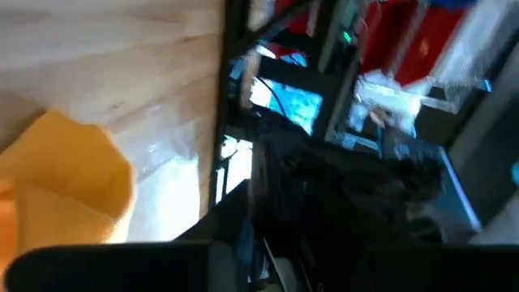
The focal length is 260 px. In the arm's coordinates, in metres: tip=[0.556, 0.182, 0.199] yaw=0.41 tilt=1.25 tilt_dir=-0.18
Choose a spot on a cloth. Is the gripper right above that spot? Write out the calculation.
Cloth: pixel (92, 190)
Where the gripper would land: left of the picture
Error right in the picture: about -0.007 m (measured in the arm's xy plane; from this camera angle, the point appears right of the landing spot)
Error up in the picture: about -0.098 m
Picture right, in the arm's axes = (cos(yaw), sin(yaw)) = (cos(0.41), sin(0.41)) = (0.917, 0.399)
Picture up, in the arm's axes = (-sin(yaw), cos(yaw)) = (-0.399, 0.917)
Move = error right * picture right + error up * picture up = -0.007 * (0.917, 0.399) + (-0.098) * (-0.399, 0.917) = (0.033, -0.093) m
New position = tip + move = (0.556, 0.182) + (0.033, -0.093) = (0.589, 0.089) m
Distance to move = sqrt(0.033^2 + (-0.093)^2) = 0.099 m
Lined up (within 0.02 m)? 0.099 >= 0.02, so no
